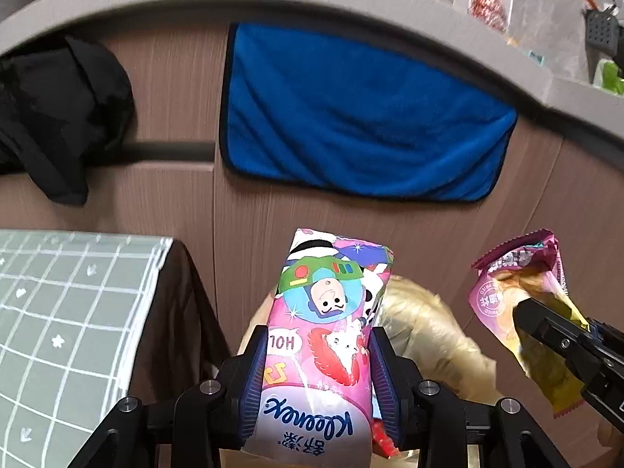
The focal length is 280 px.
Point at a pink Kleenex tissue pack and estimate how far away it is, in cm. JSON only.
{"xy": [315, 416], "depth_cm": 8.7}
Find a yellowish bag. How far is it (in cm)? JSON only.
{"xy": [423, 330], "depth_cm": 28.8}
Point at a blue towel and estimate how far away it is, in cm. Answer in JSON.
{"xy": [318, 110], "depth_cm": 25.5}
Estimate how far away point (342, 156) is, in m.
0.289
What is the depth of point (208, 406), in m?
0.068
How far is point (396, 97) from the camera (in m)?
0.255
